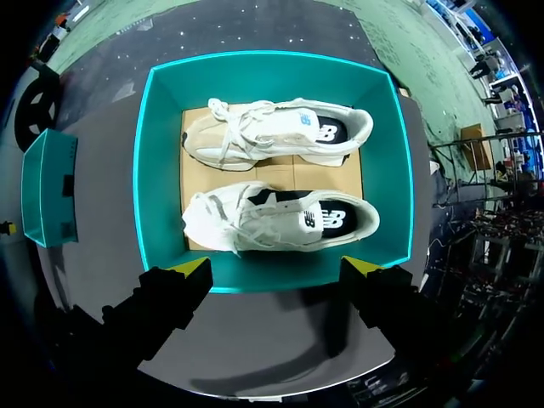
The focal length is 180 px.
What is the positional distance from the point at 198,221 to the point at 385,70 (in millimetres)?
2021

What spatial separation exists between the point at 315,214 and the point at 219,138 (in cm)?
16.6

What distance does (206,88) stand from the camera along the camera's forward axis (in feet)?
0.798

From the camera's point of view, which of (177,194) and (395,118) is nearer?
(395,118)

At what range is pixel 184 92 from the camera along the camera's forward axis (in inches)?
9.39

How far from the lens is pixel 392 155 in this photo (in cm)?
23.9

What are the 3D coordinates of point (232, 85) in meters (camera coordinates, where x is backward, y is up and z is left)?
(-0.247, 0.178, 0.070)

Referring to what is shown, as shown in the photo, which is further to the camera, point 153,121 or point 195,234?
point 195,234

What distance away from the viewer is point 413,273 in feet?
1.230

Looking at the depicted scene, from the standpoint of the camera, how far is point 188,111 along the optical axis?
0.296 meters

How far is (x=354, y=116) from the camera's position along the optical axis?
22.9 cm

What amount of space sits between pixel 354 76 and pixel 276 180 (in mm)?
227

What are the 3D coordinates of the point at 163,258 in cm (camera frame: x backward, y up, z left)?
(-20.9, -9.0, 16.0)

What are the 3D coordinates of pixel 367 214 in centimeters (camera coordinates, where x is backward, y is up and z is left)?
(-21.8, -2.5, -12.2)

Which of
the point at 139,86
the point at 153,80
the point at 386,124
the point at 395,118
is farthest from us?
the point at 139,86

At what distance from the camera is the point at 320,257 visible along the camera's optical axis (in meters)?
0.257

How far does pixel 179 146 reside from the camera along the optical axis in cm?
29.6

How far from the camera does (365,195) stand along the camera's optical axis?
1.074ft

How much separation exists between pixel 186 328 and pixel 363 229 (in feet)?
1.420

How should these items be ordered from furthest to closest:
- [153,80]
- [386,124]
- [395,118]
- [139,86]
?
[139,86] → [386,124] → [395,118] → [153,80]

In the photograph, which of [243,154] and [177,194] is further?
[177,194]

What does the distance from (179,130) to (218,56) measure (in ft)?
0.555

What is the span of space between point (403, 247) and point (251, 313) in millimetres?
316
